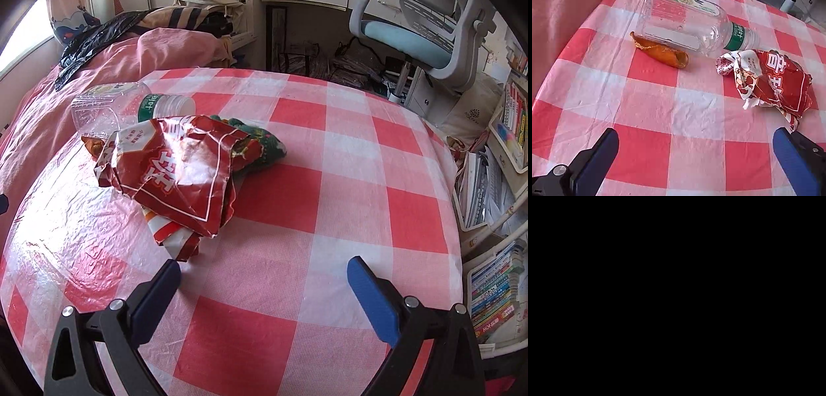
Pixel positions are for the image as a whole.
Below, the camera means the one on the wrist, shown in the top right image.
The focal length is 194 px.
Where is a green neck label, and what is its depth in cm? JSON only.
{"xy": [735, 37], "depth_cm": 23.4}
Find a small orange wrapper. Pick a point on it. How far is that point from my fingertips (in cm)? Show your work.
Where the fingertips would meet: pixel (694, 126), depth: about 13.1 cm
Small orange wrapper: pixel (661, 52), depth: about 21.6 cm
Ahead = object depth - fingertip depth = 21.6 - 13.1 = 8.5 cm
Right of the fingertips: about -3.7 cm
Down from the fingertips: about -6.1 cm
Distance = sqrt(ahead^2 + right^2 + down^2) = sqrt(8.5^2 + (-3.7)^2 + (-6.1)^2) = 11.1 cm
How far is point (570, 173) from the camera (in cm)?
6.4
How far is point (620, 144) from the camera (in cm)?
16.0
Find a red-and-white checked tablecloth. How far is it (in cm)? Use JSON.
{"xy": [696, 186], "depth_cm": 15.8}
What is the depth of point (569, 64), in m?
0.184
